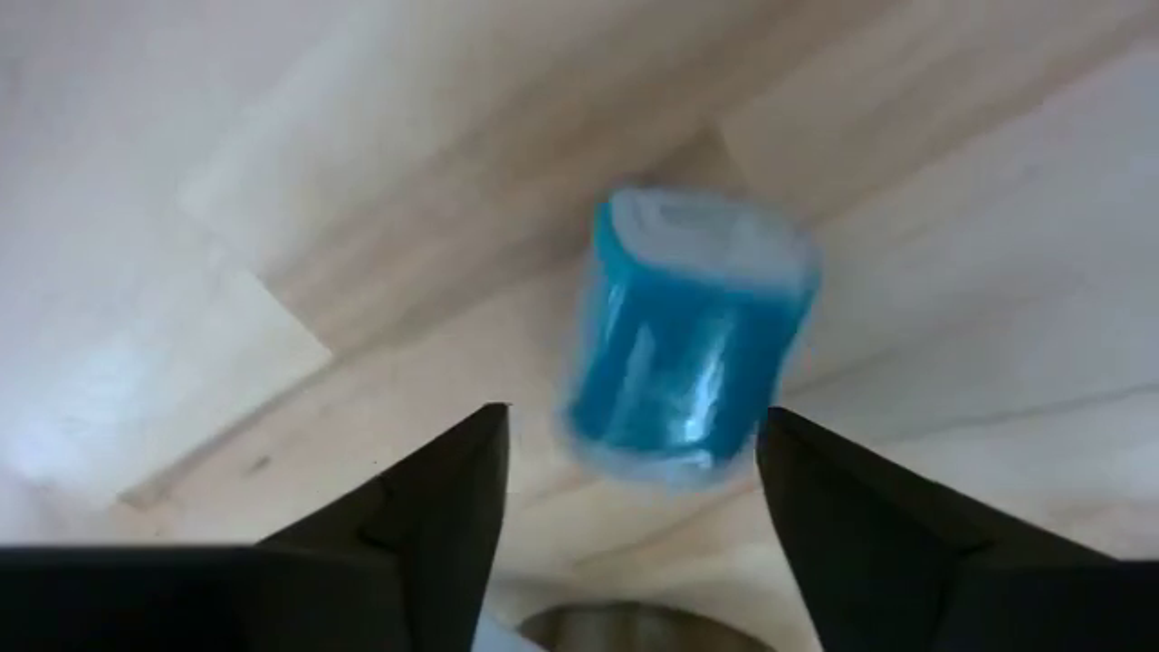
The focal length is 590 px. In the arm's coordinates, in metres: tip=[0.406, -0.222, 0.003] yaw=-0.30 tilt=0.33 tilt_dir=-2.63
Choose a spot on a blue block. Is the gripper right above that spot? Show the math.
Blue block: at (685, 335)
Going straight down, the gripper lands at: (642, 407)
Offset right in the image ≈ 0.007 m
Offset up in the image ≈ 0.031 m
Image right, in the arm's axes = (cos(yaw), sin(yaw)) = (cos(-0.30), sin(-0.30)) = (0.955, -0.296)
Image up, in the arm's axes = (-sin(yaw), cos(yaw)) = (0.296, 0.955)
Move = offset right × image right + offset up × image up = 0.007 × (0.955, -0.296) + 0.031 × (0.296, 0.955) = (0.016, 0.028) m
New position = tip + move = (0.406, -0.222) + (0.016, 0.028) = (0.422, -0.194) m
Length of the move = √(0.016² + 0.028²) = 0.032 m
Lined up (within 0.02 m)? 0.032 ≥ 0.02, so no
